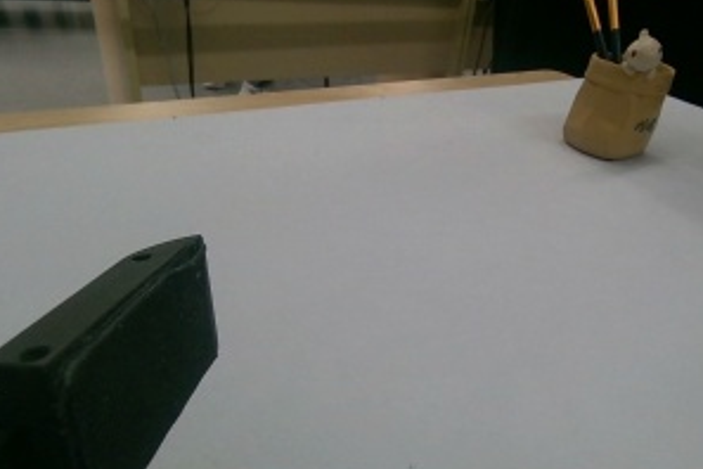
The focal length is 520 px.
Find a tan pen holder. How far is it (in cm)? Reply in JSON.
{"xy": [614, 112], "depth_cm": 43.2}
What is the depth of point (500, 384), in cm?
21.7
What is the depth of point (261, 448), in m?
0.178
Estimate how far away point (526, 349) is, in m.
0.238
